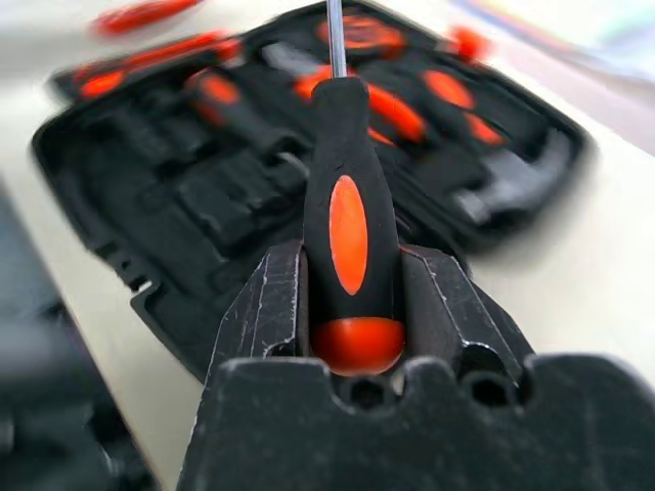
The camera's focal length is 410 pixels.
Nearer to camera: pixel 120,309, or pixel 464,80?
pixel 120,309
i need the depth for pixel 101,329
about 20.0 cm
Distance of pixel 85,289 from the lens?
about 21.1 cm
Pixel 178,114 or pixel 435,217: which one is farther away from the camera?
pixel 178,114
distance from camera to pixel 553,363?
about 6.4 cm
